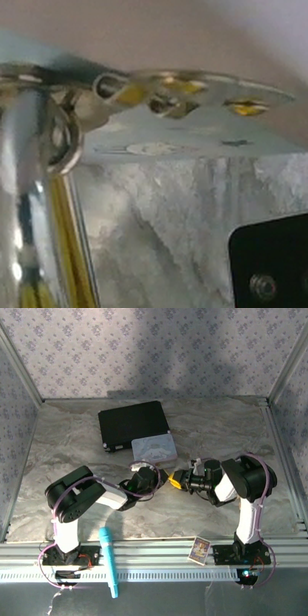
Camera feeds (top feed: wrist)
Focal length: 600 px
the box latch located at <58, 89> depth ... 2.6 inches
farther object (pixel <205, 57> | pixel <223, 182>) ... Pixel <223, 182>
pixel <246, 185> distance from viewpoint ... 10.3 inches
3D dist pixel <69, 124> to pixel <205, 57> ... 0.7 inches
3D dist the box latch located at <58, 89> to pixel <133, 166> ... 4.3 inches
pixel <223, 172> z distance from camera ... 9.4 inches
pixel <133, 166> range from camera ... 6.9 inches
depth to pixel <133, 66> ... 2.5 inches
